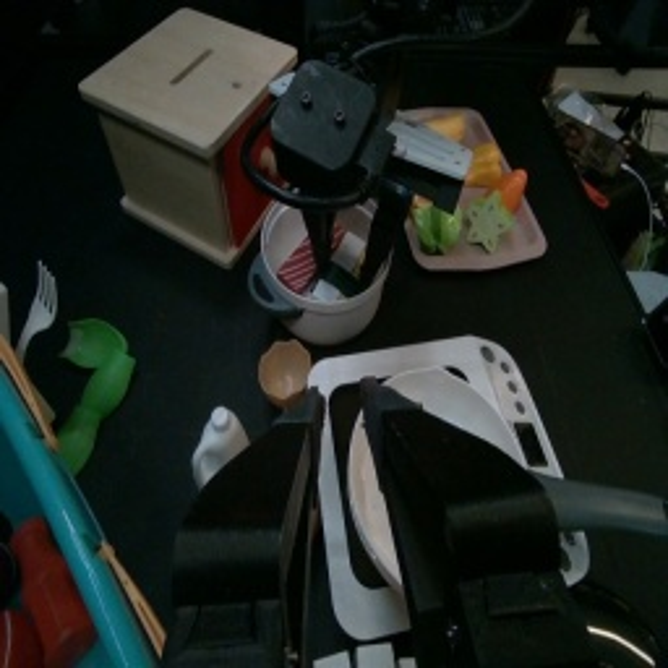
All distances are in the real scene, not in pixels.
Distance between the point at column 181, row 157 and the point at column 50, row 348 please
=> 0.181 m
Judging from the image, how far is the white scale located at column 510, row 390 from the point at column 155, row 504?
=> 0.306 m
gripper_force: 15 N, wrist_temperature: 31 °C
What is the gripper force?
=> The gripper force reads 15 N.
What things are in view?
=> Wooden box, pot, tray of toy food, fork, white bottle, pan, gripper
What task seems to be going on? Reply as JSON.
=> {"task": "handling toy kitchen items on a table"}
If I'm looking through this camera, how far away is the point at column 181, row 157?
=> 0.374 m
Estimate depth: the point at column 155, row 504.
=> 0.317 m
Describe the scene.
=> A black gripper reaches over a dark tabletop holding toy kitchen items. A wooden box with a slot, a white pot and a tray of colourful toy food sit toward the back. A white pan is near the gripper, and part of a teal bin shows at the left.
